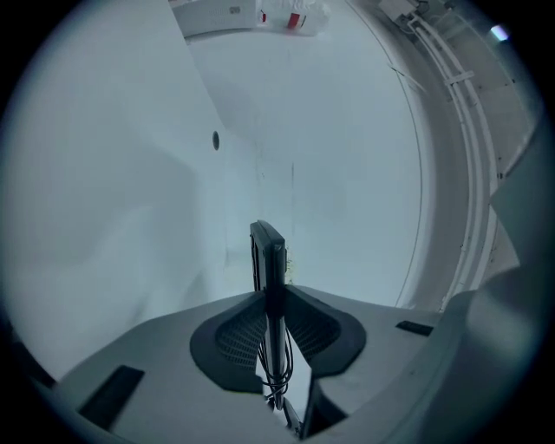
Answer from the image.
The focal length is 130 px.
The picture puts the surface at column 199, row 243 at a depth of 0.327 meters.
distance from the surface at column 301, row 257 to the surface at column 199, row 243 is roughly 0.480 meters
From the lens, the surface at column 337, row 133 is about 0.579 meters away.
Between the surface at column 217, row 217 and the surface at column 301, row 257, the one more in the foreground is the surface at column 217, row 217.
The camera's distance to the surface at column 219, row 174 comes out to 0.479 meters.
By my estimate, the surface at column 270, row 216 is 0.593 meters from the camera.
The range from the camera to the surface at column 219, row 270 is 0.484 meters.
A straight line from the surface at column 337, row 133 to the surface at column 270, row 216 would be 0.569 meters long.
